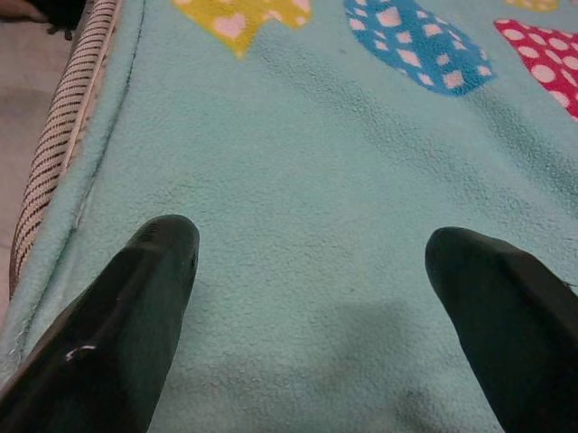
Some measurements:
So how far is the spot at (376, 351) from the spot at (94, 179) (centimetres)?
11.7 cm
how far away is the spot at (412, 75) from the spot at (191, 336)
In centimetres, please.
20.2 cm
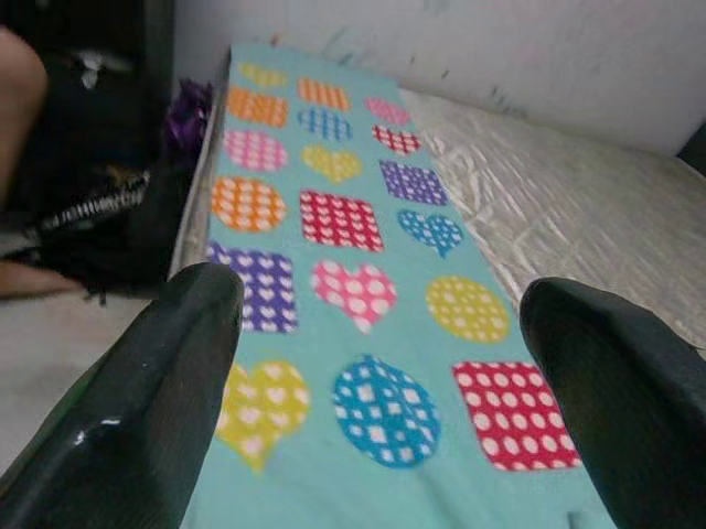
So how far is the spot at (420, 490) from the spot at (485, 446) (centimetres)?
10.5 cm
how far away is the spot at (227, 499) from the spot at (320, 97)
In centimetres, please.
91.9 cm
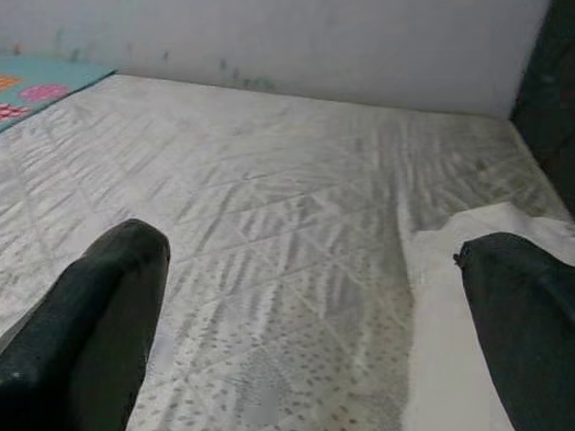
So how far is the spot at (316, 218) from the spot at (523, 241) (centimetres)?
68.6 cm
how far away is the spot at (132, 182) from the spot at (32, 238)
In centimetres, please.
21.0 cm
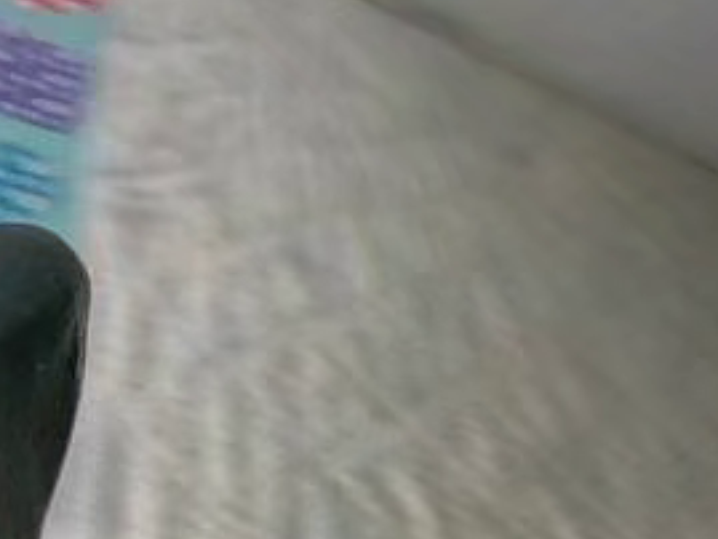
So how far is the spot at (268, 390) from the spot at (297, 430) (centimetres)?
3.6 cm
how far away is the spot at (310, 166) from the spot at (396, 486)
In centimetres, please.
37.8 cm
